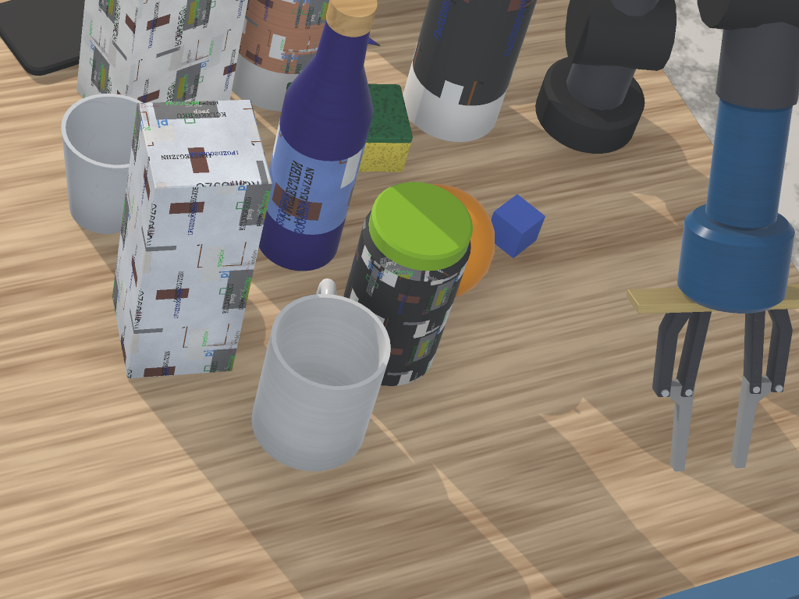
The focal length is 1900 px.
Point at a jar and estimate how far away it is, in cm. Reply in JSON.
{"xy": [411, 271], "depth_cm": 120.7}
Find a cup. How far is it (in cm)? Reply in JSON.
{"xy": [102, 142], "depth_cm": 133.7}
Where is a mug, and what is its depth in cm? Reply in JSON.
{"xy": [326, 356], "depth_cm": 126.9}
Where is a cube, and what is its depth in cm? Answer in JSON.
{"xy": [516, 225], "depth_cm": 138.2}
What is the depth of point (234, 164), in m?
1.142
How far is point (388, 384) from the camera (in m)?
1.292
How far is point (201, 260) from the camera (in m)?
1.181
